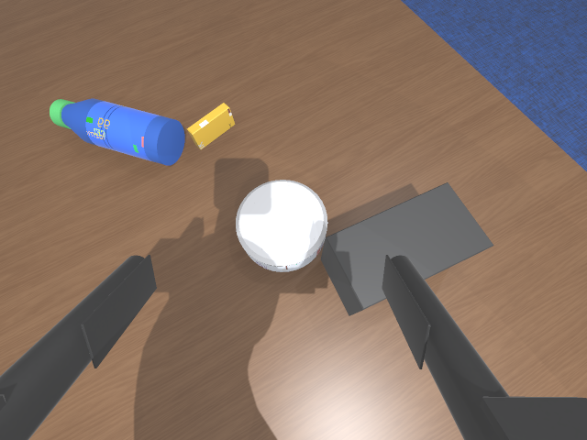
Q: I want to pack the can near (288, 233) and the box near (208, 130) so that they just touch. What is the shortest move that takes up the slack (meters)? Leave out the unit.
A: 0.10
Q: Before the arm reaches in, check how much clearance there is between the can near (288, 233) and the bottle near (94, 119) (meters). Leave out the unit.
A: 0.10
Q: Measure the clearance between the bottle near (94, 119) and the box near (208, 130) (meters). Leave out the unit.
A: 0.01
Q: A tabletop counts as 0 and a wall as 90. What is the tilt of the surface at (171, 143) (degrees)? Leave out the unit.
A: 90
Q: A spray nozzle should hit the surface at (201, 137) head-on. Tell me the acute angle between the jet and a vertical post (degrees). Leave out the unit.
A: 90
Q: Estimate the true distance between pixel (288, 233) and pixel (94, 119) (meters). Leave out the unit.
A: 0.23
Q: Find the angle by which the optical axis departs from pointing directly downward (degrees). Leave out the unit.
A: 21
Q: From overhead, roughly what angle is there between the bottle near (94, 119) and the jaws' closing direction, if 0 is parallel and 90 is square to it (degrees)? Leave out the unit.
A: 18
